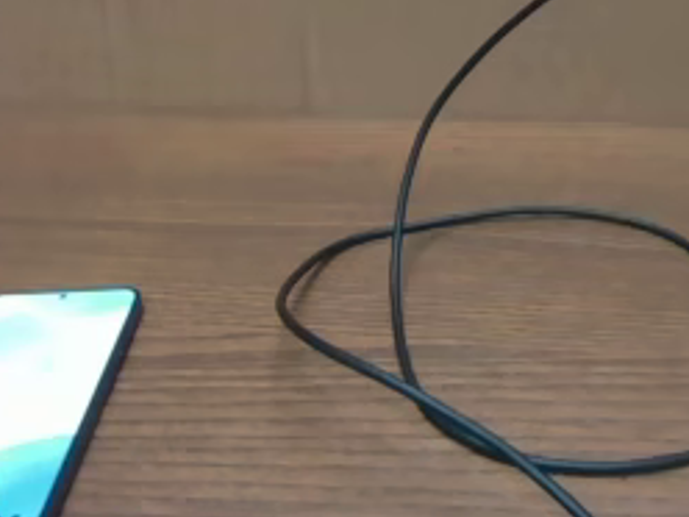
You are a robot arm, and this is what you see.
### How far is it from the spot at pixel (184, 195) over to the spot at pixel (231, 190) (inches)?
Approximately 1.1 inches.

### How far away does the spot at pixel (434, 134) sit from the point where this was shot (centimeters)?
I'd estimate 60.7 centimeters.

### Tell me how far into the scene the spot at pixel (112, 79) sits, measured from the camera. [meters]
I'd estimate 0.675 meters.

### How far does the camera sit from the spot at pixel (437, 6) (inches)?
Looks like 23.3 inches.

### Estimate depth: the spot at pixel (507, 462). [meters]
About 0.347 meters from the camera.

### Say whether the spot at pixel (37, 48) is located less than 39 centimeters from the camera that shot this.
No

